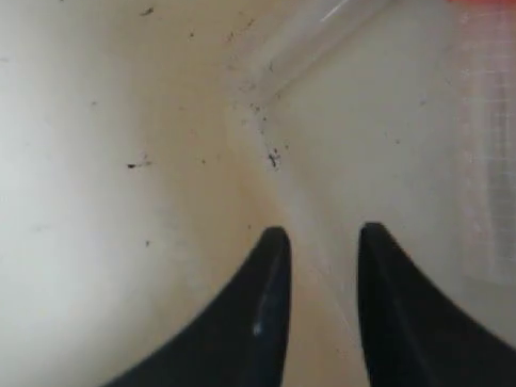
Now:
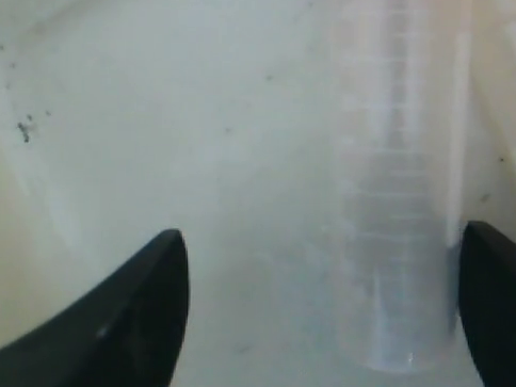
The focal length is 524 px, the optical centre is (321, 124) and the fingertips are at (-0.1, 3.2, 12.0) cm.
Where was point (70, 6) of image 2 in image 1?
[297, 78]
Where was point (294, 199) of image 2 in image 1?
[447, 183]
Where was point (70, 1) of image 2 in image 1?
[297, 75]
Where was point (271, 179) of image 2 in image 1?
[429, 171]
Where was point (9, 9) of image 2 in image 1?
[261, 85]
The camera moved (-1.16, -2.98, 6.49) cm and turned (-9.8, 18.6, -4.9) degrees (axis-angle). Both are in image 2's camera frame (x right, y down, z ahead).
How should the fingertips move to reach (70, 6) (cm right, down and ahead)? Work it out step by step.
Same point in image 1: (297, 78)
Lens distortion: small
Corrected for the turn = (297, 78) rotated by (9.8, -18.6, 4.9) degrees = (122, -32)
Disparity in x = 122 - 70 = 52 px
Pixels from centre = 122 - 321 = -199 px
Depth = (focal length * move right - pixels from centre * move ahead) / disparity = (524 * (-1.16) - (-199) * 6.49) / 52 = (-607.84 - (-1291.51)) / 52 = 683.67 / 52 = 13.1 cm
Right of the camera = (x - centre x) * depth / focal length = (70 - 321) * 13.1 / 524 = -6.3 cm
Down from the camera = (y - centre y) * depth / focal length = (6 - 124) * 13.1 / 524 = -2.9 cm
Offset = (right, down, depth) - fingertips = (-6.3, -2.9, 13.1) - (-0.1, 3.2, 12.0) = (-6.2, -6.1, 1.1) cm
Between the fingers? no
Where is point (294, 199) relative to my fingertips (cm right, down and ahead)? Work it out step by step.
Same point in image 1: (447, 183)
Lens distortion: small
Corrected for the turn = (447, 183) rotated by (9.8, -18.6, 4.9) degrees = (273, 95)
Disparity in y = 95 - 199 = -104 px
Pixels from centre = 95 - 124 = -29 px
Depth = (focal length * move down - pixels from centre * move ahead) / disparity = (524 * (-2.98) - (-29) * 6.49) / (-104) = (-1561.52 - (-188.21)) / (-104) = -1373.31 / (-104) = 13.2 cm
Right of the camera = (x - centre x) * depth / focal length = (294 - 321) * 13.2 / 524 = -0.7 cm
Down from the camera = (y - centre y) * depth / focal length = (199 - 124) * 13.2 / 524 = 1.9 cm
Offset = (right, down, depth) - fingertips = (-0.7, 1.9, 13.2) - (-0.1, 3.2, 12.0) = (-0.6, -1.3, 1.2) cm
Between the fingers? no
